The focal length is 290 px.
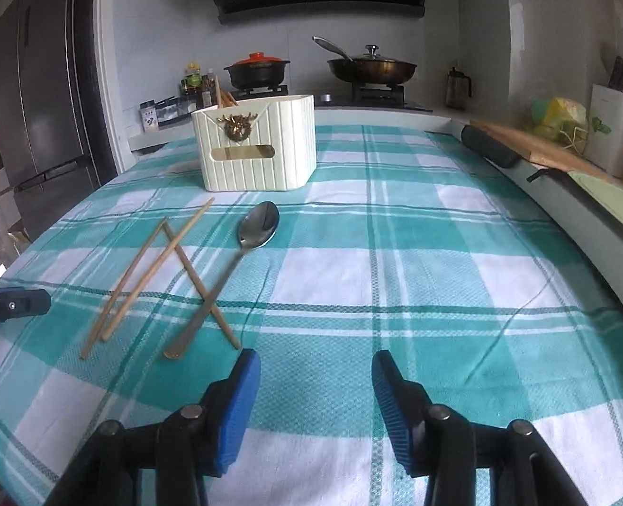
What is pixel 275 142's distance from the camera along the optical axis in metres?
0.358

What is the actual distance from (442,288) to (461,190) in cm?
23.7

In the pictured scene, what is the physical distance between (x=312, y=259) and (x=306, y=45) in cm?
126.6

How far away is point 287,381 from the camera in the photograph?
15.9 centimetres

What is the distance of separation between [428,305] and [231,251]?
188 millimetres

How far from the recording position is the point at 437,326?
187 mm

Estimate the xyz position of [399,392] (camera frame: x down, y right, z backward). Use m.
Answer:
(0.044, 0.028, -0.082)

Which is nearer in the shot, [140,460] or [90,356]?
[140,460]

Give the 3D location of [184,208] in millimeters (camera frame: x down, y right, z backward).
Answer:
(-64, -177, -378)

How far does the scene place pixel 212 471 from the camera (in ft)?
0.185

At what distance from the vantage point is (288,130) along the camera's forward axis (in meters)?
0.350

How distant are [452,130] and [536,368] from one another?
0.738 metres

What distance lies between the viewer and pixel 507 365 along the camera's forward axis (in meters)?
0.151

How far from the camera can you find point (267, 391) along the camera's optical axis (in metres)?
0.154

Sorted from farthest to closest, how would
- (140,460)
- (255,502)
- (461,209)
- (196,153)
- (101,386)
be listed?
(196,153) > (461,209) > (101,386) > (255,502) > (140,460)

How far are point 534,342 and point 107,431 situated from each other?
0.815 ft

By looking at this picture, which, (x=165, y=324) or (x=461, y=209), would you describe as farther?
(x=461, y=209)

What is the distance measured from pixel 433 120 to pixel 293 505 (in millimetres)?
858

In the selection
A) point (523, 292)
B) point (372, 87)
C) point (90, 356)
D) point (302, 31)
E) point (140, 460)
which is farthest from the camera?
point (302, 31)

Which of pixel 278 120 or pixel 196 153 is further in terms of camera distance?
pixel 196 153

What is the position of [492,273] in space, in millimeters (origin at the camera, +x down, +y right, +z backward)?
(16, 166, -230)

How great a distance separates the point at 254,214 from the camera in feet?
0.984

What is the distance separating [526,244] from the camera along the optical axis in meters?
0.267
